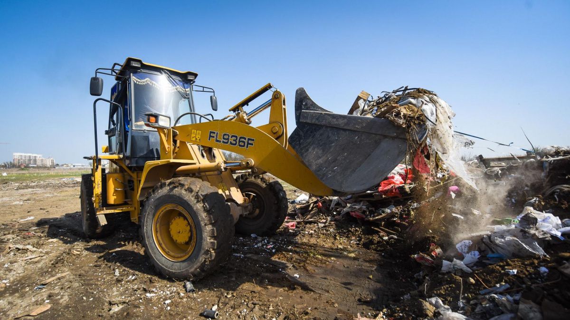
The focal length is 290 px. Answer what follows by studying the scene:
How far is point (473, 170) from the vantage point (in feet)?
20.4

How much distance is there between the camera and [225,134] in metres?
3.98

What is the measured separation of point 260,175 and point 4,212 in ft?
32.0

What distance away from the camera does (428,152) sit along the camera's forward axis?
9.41 ft

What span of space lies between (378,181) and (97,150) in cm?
492

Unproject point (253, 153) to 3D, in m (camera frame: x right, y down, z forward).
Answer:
(-0.40, -0.09, 3.71)

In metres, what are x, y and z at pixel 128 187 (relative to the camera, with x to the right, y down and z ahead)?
(-2.88, 0.50, 5.26)

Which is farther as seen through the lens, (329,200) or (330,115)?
(329,200)

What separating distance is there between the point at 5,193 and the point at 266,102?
62.6 ft

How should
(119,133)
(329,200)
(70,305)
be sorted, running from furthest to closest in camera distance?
1. (329,200)
2. (119,133)
3. (70,305)

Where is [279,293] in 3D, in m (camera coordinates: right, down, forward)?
(-0.06, 1.52, 3.26)

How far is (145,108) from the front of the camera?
508 centimetres

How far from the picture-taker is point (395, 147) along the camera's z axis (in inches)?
107

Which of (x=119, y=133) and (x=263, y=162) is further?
(x=119, y=133)

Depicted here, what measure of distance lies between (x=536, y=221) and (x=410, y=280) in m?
1.52

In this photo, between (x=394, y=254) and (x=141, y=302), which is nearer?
(x=141, y=302)

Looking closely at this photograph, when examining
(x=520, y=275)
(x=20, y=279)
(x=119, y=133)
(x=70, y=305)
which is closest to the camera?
(x=520, y=275)

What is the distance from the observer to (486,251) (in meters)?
3.34

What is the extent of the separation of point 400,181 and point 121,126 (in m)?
5.88

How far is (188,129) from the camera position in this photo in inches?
171

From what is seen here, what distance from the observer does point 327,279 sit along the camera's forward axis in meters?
3.67

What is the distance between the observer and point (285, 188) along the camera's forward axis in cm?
1461

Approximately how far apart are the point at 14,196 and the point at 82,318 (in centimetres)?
1591
